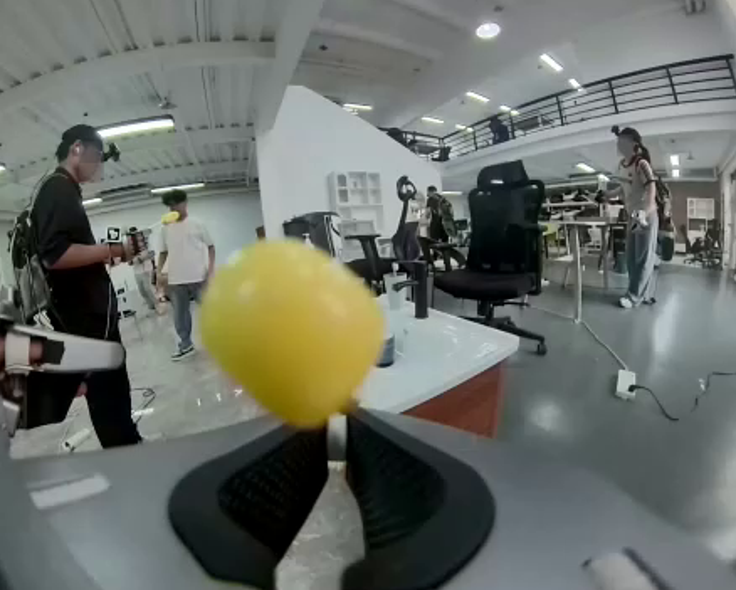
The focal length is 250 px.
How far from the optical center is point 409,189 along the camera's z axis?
6.474 ft

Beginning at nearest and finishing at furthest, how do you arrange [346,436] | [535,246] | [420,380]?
1. [346,436]
2. [420,380]
3. [535,246]

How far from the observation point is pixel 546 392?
1036mm

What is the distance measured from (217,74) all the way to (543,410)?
3.750 m

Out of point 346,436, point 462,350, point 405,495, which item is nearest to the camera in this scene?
point 405,495

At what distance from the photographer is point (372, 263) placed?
6.331 feet

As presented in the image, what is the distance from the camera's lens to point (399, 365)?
1.804ft

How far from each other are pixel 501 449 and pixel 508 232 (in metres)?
1.699

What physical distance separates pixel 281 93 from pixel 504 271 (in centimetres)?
277.5

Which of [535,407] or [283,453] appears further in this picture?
[535,407]

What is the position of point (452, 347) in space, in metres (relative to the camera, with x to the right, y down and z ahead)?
(0.208, 0.128, 0.608)

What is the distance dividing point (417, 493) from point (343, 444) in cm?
4.7

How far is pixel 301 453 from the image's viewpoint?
0.085m

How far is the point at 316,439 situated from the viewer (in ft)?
0.314

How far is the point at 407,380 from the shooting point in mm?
482

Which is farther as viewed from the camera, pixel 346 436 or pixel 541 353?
pixel 541 353

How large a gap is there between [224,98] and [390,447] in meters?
3.768

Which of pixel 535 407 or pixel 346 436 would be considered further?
pixel 535 407

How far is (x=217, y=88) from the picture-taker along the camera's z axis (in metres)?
2.084

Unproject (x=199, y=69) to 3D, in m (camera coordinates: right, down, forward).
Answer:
(-1.644, -2.274, 1.665)

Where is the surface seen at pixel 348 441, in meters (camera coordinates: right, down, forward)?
(-0.007, 0.064, 0.102)

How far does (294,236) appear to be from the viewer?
3295mm

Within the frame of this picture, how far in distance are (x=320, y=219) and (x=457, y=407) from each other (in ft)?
9.977
